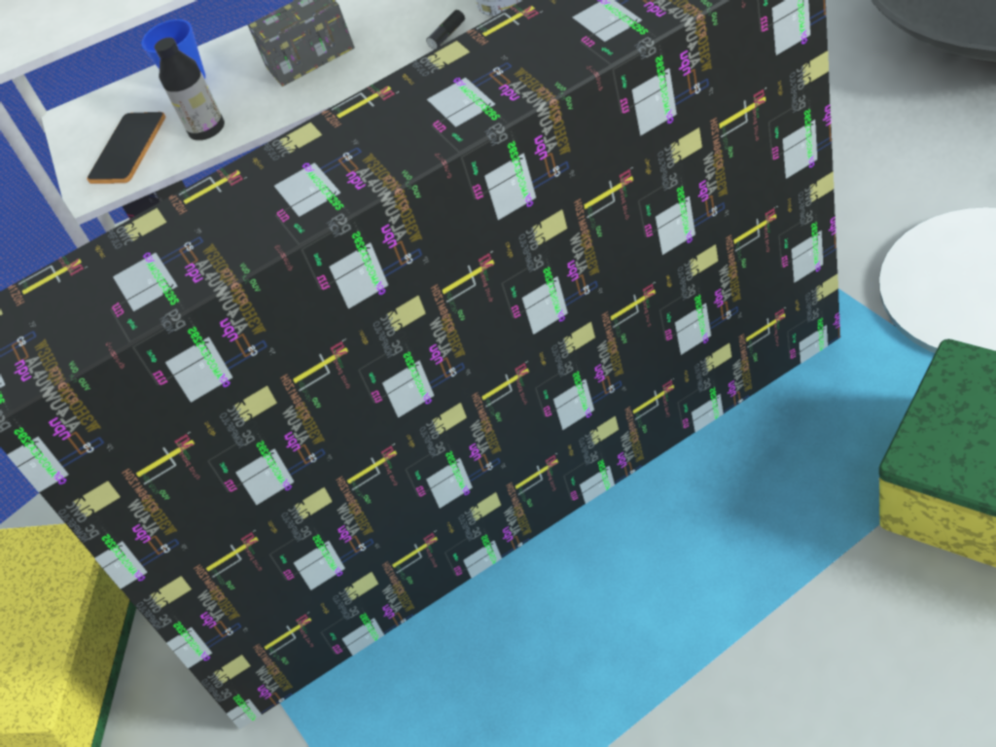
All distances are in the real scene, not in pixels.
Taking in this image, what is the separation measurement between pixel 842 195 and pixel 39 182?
1425 millimetres

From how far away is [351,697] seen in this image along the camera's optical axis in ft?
1.664

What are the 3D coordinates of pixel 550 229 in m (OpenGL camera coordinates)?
(0.017, 0.047, -0.434)

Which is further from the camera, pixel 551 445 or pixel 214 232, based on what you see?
pixel 551 445

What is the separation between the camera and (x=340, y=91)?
75.45 inches

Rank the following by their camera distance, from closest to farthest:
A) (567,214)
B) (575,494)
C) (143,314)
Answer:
(143,314)
(567,214)
(575,494)

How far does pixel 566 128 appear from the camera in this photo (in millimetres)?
412

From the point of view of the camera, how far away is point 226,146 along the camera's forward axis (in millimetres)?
1894

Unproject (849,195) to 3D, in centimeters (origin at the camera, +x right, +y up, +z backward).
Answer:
(16.4, 8.3, -61.8)

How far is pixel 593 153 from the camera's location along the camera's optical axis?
42.4cm

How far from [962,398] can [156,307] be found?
290mm

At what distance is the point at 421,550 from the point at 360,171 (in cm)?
16.3

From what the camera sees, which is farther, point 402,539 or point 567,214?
point 402,539

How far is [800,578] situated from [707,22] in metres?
0.209

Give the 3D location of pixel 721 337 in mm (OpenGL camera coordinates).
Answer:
(88, 14, -520)

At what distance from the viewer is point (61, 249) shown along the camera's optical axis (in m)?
2.248

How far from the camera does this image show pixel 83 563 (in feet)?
1.742

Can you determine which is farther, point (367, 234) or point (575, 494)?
point (575, 494)

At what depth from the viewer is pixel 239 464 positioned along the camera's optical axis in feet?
1.392

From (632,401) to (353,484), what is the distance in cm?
12.0

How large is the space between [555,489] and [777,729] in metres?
0.124

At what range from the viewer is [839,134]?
2.119 ft

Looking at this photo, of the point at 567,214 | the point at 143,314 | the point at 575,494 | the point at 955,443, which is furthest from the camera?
the point at 575,494
